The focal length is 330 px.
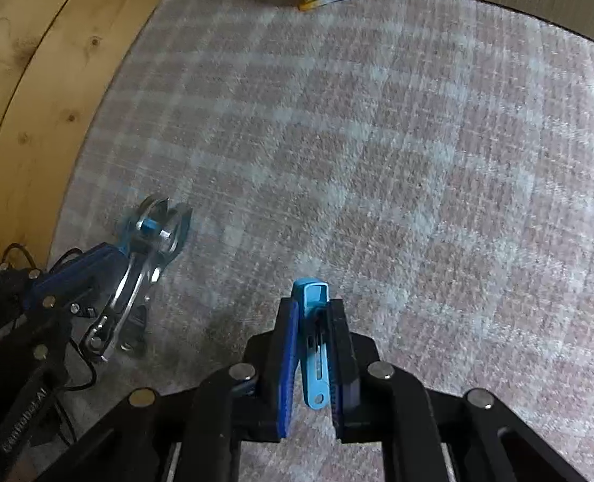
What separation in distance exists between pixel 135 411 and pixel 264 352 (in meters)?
0.043

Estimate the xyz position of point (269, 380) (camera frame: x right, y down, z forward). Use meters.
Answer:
(-0.007, 0.037, 0.081)

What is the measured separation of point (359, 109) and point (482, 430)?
162 millimetres

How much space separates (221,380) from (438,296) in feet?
0.364

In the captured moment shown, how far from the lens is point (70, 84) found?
209 mm

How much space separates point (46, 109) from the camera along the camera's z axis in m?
0.198

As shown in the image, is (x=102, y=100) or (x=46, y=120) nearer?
(x=46, y=120)

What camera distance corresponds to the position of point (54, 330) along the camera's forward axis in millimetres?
118

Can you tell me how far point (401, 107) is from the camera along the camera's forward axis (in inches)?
6.37

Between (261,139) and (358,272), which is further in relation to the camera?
(261,139)

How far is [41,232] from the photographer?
0.236 m

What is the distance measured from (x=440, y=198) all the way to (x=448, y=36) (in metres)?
0.105

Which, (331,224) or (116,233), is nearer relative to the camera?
(331,224)

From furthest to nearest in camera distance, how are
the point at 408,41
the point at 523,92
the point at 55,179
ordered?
the point at 55,179, the point at 408,41, the point at 523,92

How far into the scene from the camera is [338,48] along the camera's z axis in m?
0.178

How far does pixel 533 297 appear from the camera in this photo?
0.129m

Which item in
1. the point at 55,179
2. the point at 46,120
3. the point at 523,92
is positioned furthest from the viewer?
the point at 55,179

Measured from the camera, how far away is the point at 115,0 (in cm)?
20.1

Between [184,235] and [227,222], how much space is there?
0.101 feet

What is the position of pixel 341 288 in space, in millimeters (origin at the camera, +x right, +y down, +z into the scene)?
(22, 24, 163)

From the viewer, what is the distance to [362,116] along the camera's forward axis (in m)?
0.169

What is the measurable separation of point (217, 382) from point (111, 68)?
298 millimetres

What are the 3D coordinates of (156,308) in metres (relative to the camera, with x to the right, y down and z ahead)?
(-0.093, 0.045, 0.201)
